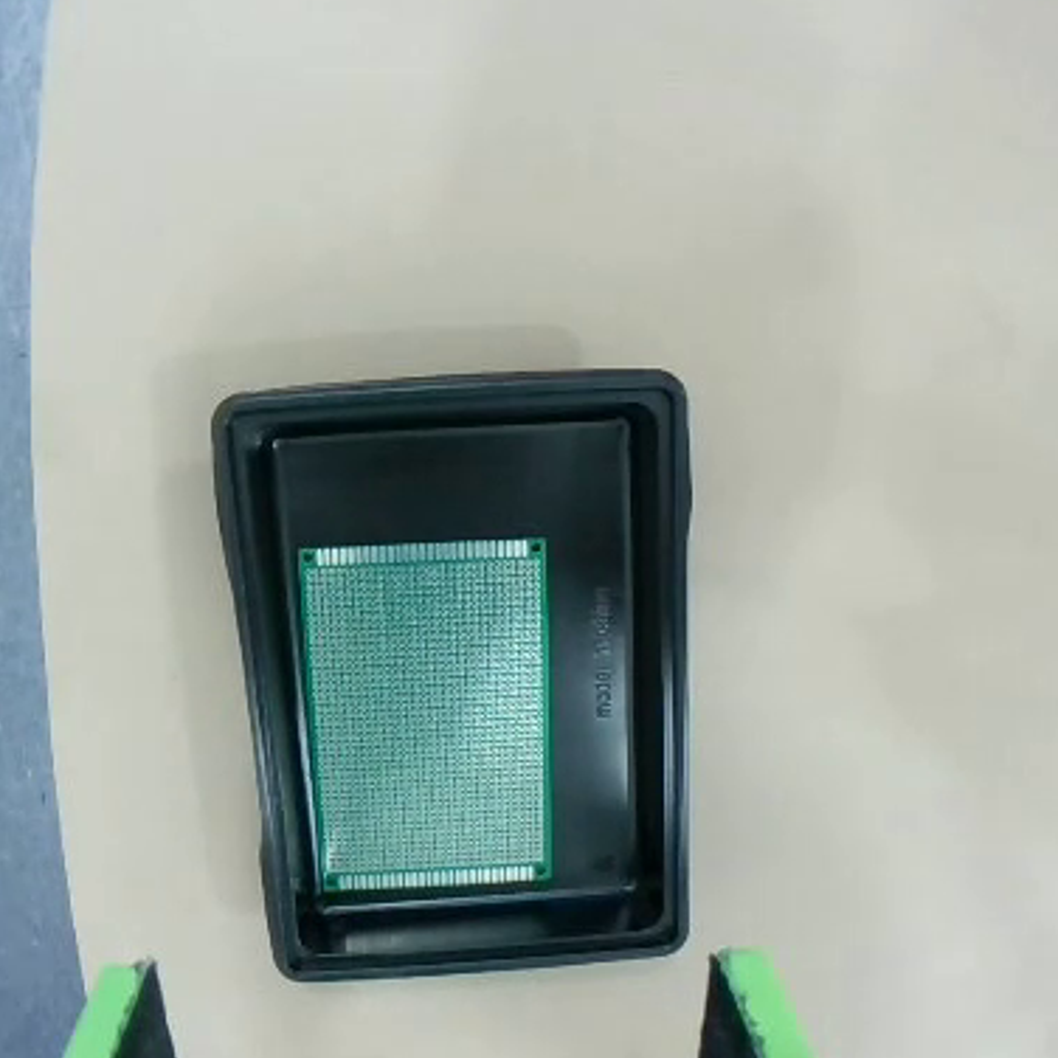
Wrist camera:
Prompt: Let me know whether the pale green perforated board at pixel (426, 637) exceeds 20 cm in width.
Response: no

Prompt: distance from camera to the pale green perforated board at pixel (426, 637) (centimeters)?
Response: The depth is 32.5 cm.

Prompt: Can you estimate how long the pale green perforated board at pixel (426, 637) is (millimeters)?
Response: That's around 116 mm.

